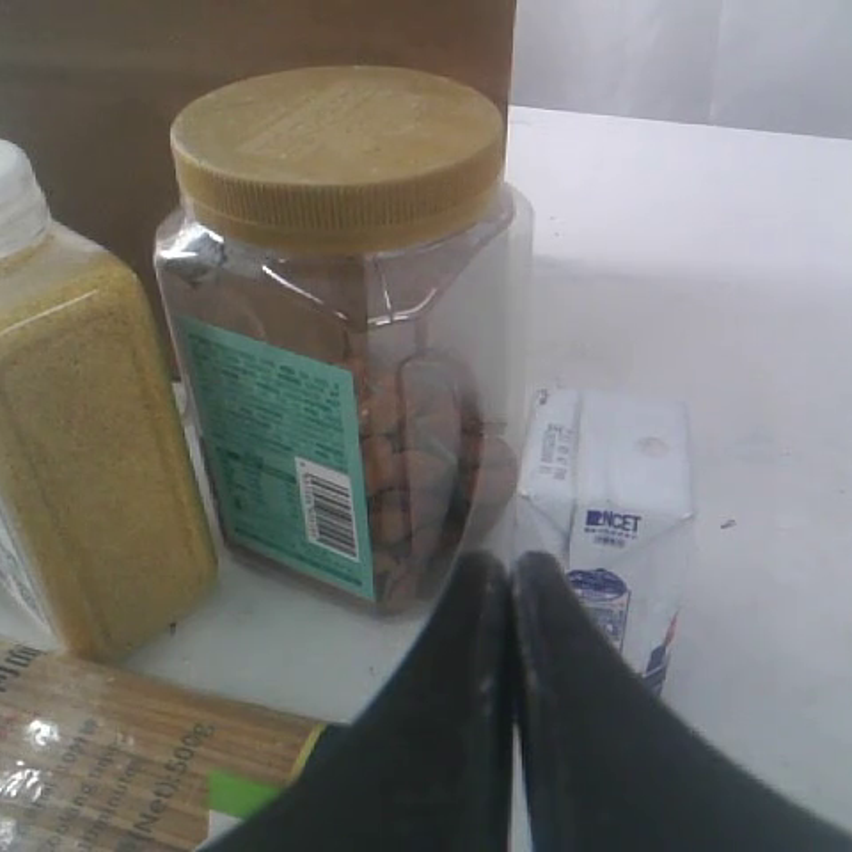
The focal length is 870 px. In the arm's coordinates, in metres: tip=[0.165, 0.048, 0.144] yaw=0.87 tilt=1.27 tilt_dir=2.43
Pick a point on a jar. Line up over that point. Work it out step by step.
Jar: at (341, 258)
Going straight down, the gripper lands: below the picture
Offset right in the picture ≈ -0.041 m
Offset up in the picture ≈ 0.137 m
Picture right, in the arm's axes = (cos(yaw), sin(yaw)) = (cos(0.87), sin(0.87)) = (0.645, 0.764)
Picture up, in the arm's axes = (-sin(yaw), cos(yaw)) = (-0.764, 0.645)
Move = offset right · picture right + offset up · picture up = -0.041 · (0.645, 0.764) + 0.137 · (-0.764, 0.645) = (-0.131, 0.057) m
New position = tip + move = (0.165, 0.048) + (-0.131, 0.057) = (0.034, 0.105) m
Distance to move = √((-0.131)² + 0.057²) = 0.143 m
Already lined up (within 0.02 m)? 0.143 ≥ 0.02, so no
